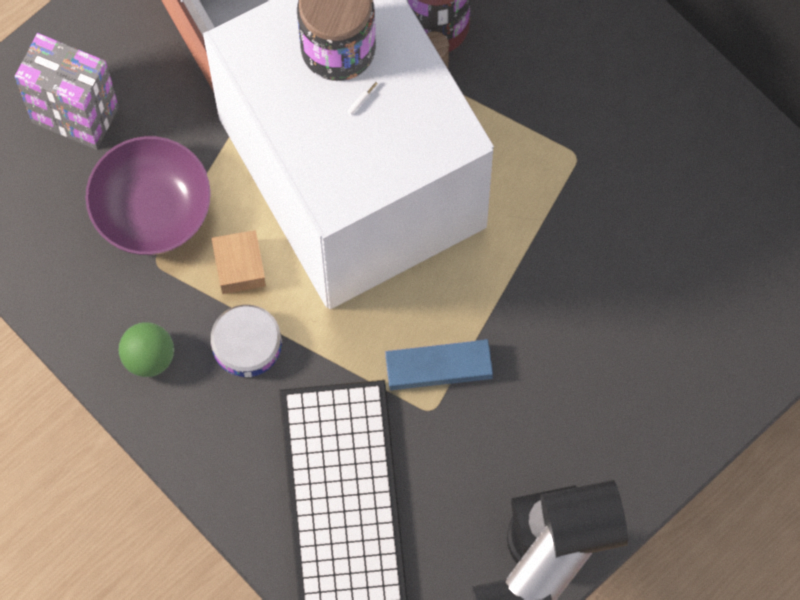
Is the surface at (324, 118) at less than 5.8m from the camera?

Yes

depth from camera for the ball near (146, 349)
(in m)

3.24m

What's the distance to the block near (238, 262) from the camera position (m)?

3.30m

